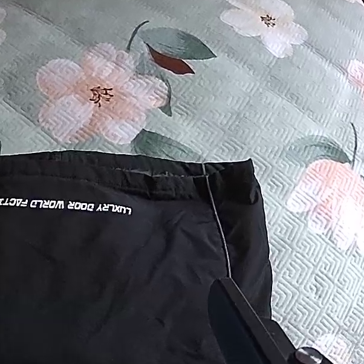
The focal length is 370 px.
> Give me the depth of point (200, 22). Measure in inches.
28.8 inches
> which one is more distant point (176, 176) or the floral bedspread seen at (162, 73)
the floral bedspread seen at (162, 73)
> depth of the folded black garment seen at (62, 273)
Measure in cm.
40.3 centimeters
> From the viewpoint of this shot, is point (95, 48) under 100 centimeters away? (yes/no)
yes
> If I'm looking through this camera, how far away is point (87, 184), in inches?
18.1 inches
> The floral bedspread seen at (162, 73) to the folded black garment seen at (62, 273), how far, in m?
0.410 meters
